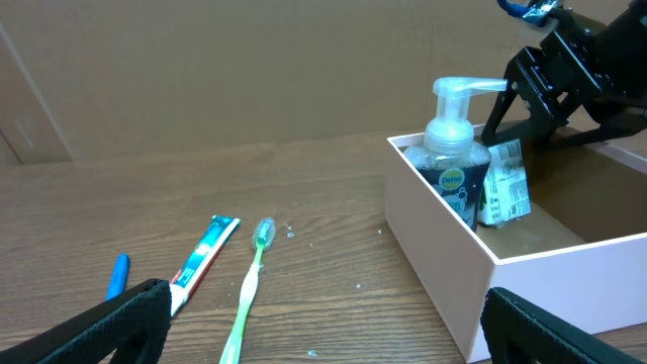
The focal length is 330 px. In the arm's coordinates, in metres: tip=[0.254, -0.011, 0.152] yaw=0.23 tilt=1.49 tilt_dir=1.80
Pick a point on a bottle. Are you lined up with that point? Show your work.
Bottle: pixel (450, 161)
Where the gripper would land if lowered vertically: below the picture
Gap right in the picture ≈ 0.112 m
Gap up in the picture ≈ 0.204 m
Picture right, in the arm's axes = (cos(yaw), sin(yaw)) = (cos(0.23), sin(0.23)) = (0.974, 0.228)
Picture up, in the arm's axes = (-sin(yaw), cos(yaw)) = (-0.228, 0.974)
Move = gap right × picture right + gap up × picture up = 0.112 × (0.974, 0.228) + 0.204 × (-0.228, 0.974) = (0.063, 0.224) m
New position = tip + move = (0.254, -0.011) + (0.063, 0.224) = (0.317, 0.213) m
Length of the move = √(0.063² + 0.224²) = 0.233 m
Lined up (within 0.02 m)? 0.233 ≥ 0.02, so no
